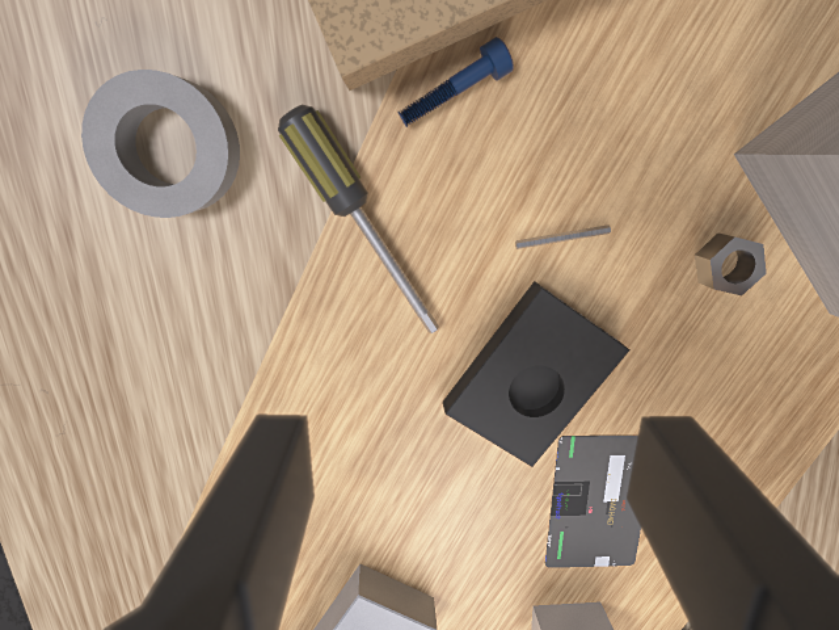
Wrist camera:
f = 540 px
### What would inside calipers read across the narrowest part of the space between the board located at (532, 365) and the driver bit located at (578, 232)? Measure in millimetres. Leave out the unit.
17

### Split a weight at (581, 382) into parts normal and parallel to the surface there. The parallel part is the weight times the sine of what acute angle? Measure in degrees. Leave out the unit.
0

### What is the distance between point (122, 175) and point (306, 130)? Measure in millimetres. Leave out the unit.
77

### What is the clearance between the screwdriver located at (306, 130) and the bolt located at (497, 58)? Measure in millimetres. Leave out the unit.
28

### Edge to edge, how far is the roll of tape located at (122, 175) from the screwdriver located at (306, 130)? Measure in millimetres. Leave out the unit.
20

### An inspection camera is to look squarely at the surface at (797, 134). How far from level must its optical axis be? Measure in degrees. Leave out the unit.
0

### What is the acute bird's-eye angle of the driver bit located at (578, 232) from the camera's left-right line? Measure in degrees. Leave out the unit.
9

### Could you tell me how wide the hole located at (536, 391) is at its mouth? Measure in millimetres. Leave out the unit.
28

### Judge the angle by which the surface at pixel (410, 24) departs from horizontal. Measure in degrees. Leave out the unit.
0

